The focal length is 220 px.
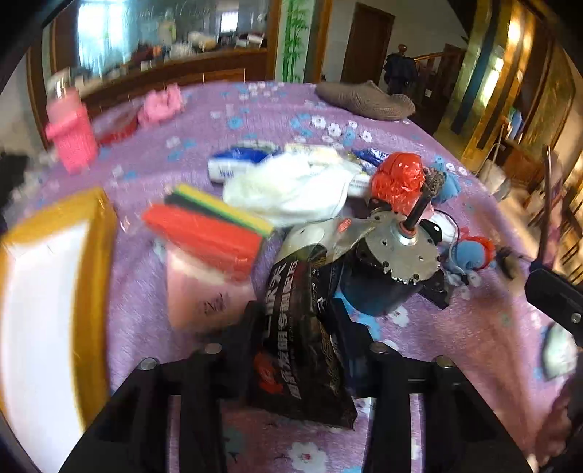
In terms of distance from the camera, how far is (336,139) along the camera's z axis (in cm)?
32.9

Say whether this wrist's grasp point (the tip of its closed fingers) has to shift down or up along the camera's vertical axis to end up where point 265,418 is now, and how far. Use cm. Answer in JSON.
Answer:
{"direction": "down", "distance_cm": 7.3}

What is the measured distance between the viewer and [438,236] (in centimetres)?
15.6

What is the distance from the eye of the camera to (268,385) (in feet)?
0.277

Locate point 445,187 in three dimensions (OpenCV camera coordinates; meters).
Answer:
(0.200, -0.082, 0.241)

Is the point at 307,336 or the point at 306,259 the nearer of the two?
the point at 307,336

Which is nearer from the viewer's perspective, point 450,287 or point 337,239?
point 337,239

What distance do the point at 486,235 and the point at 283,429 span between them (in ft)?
1.159

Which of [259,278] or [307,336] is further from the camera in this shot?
[259,278]

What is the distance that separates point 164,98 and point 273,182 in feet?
1.318

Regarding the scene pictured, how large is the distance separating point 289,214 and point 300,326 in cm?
10.2

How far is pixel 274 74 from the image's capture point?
885 millimetres

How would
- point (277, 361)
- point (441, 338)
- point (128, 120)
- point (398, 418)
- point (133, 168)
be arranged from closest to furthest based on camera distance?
point (398, 418), point (277, 361), point (441, 338), point (133, 168), point (128, 120)

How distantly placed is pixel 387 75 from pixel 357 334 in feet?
11.074

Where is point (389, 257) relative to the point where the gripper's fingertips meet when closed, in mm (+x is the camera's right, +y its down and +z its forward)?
(59, -30, 2)

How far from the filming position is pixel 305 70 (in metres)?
0.969

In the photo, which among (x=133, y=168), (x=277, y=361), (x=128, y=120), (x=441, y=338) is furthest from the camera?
(x=128, y=120)

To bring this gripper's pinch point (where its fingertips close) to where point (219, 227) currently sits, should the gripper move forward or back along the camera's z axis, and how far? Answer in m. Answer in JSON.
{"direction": "forward", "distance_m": 0.021}

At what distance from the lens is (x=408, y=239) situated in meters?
0.139

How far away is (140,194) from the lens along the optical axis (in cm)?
21.0

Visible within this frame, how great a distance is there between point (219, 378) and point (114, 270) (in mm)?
166

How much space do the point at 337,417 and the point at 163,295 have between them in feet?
0.489

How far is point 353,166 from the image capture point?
212 mm

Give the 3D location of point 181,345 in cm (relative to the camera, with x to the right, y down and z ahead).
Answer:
(-8.0, 6.7, 13.4)

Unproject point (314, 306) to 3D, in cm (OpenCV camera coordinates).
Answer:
(0.9, 2.7, 10.3)

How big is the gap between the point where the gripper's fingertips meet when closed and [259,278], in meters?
0.053

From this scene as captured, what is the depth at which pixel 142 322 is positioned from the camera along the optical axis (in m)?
0.137
